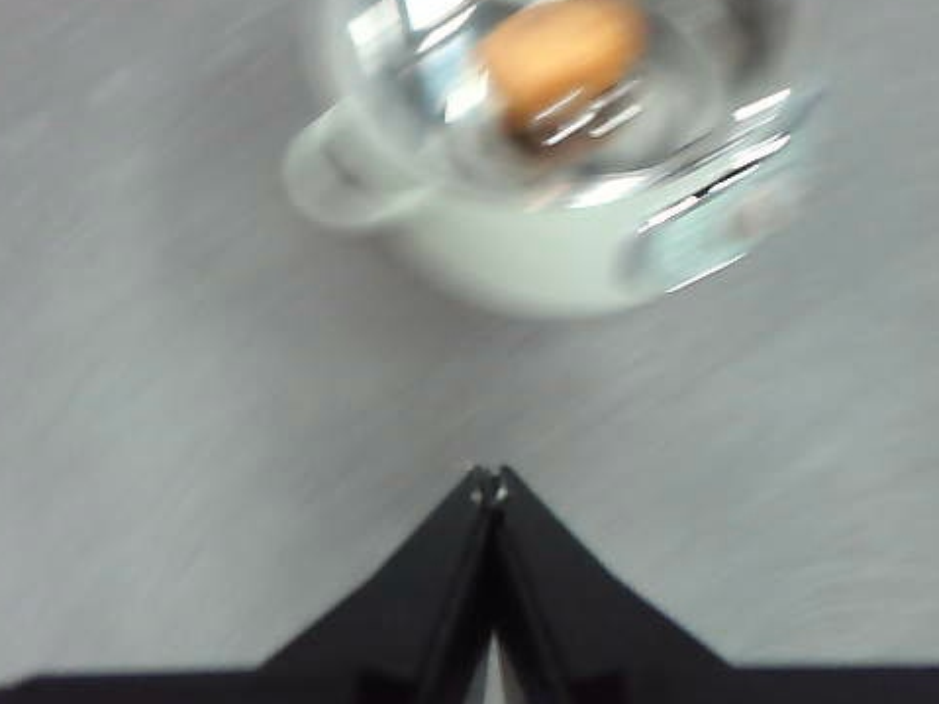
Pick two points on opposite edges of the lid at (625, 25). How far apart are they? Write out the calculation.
Physical size ~ 22.8 cm
Edges: (314, 25), (794, 25)
Apparent size = 794 - 314 = 480 px
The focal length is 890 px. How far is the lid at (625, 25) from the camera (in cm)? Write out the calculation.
Distance from the camera = focal length * physical size / apparent size = 890 * 22.8 / 480 = 42.3 cm
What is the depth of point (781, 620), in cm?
42.9
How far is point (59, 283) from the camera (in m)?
0.56
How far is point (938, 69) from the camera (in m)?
0.55
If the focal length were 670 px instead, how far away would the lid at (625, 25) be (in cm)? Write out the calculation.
Distance from the camera = focal length * physical size / apparent size = 670 * 22.8 / 480 = 31.8 cm
